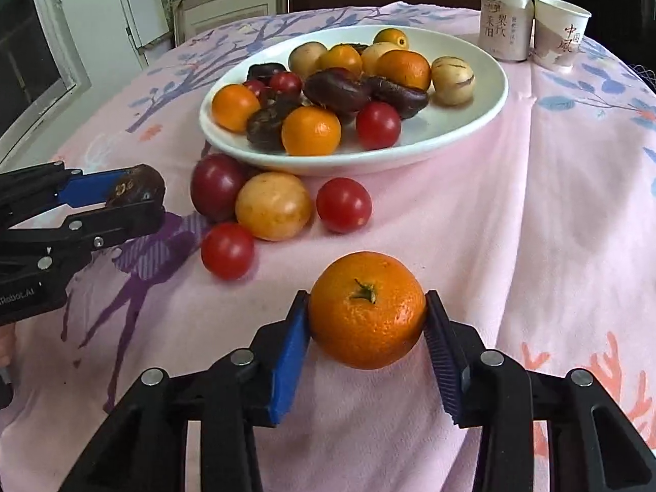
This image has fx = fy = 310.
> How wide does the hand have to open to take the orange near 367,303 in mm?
It's about 42 mm across.
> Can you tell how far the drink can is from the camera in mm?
Depth: 266 mm.
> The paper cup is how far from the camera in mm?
The paper cup sits about 244 mm away.
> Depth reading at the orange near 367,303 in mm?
It's roughly 100 mm from the lens.
